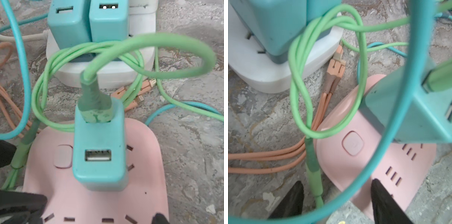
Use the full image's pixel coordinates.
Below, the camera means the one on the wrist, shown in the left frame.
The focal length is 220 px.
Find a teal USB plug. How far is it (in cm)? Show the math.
Position in the image: (99, 154)
Opposite edges: (73, 146), (125, 143)
Span in pixels = √((125 − 73)² + (146 − 143)²) = 52 px
Real span ≈ 2.5 cm
Depth = focal length × real span / span in pixels = 220 × 2.5 / 52 = 10.6 cm
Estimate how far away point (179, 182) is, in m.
0.17
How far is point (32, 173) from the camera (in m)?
0.16
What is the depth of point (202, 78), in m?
0.20
